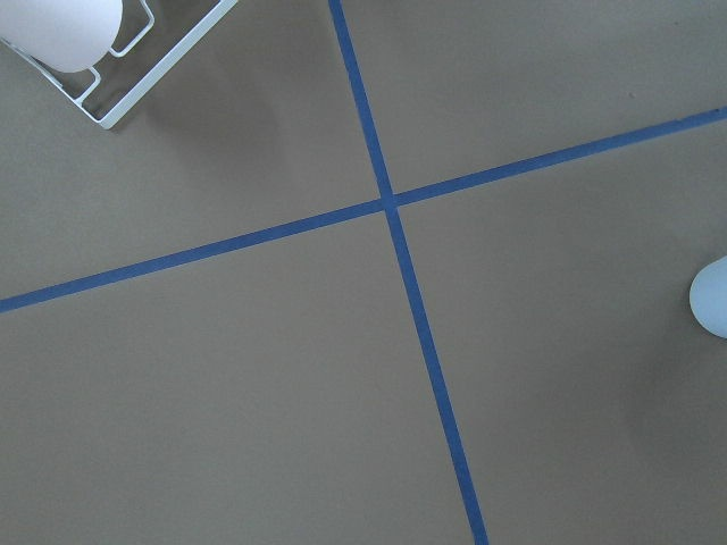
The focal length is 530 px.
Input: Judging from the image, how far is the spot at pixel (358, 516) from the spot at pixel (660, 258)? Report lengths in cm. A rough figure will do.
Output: It comes to 30 centimeters.
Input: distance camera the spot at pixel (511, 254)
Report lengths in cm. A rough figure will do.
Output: The depth is 40 centimeters.
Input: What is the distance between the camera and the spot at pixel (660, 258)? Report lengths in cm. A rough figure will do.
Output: Estimated at 40 centimeters.
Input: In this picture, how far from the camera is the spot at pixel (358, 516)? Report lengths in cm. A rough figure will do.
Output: It's roughly 39 centimeters from the lens.
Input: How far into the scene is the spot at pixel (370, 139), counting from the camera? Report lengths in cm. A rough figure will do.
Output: It's roughly 42 centimeters from the lens.
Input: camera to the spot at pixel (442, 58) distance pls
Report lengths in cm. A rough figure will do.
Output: It's about 42 centimeters away.
